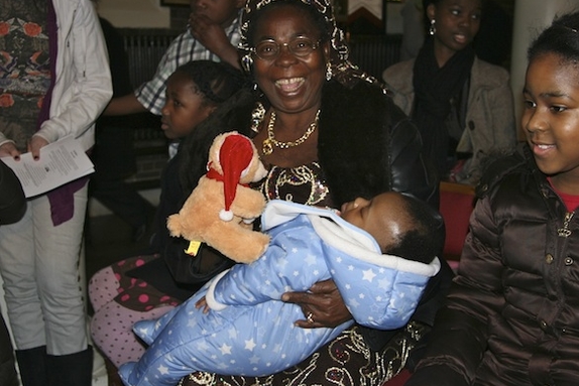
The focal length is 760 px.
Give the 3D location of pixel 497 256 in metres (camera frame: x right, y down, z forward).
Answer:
(0.61, 0.18, 2.20)

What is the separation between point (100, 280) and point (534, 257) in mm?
1811

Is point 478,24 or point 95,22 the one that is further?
point 478,24

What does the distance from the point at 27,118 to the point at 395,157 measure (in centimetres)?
159

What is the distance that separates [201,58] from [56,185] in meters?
0.98

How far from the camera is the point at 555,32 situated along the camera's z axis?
6.59 ft

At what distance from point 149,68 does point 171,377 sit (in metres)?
5.77

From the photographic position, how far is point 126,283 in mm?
3093

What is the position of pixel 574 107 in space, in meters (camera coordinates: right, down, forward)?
(0.72, -0.22, 1.92)

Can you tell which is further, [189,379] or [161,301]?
[161,301]

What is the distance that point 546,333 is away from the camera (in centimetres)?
207

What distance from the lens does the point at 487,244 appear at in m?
2.21

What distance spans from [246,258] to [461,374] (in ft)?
2.20

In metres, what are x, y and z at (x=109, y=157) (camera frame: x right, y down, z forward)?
(-1.47, -0.29, 6.20)

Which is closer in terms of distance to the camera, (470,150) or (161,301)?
(161,301)

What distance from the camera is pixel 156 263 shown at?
3.05 m

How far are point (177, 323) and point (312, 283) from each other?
1.38 ft

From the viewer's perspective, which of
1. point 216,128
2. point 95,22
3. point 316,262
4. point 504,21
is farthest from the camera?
point 504,21

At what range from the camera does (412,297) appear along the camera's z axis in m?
2.05

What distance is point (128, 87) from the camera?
565cm

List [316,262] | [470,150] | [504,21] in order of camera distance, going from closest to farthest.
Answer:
1. [316,262]
2. [470,150]
3. [504,21]

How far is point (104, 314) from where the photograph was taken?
2977 millimetres

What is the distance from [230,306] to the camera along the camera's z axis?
2124 mm
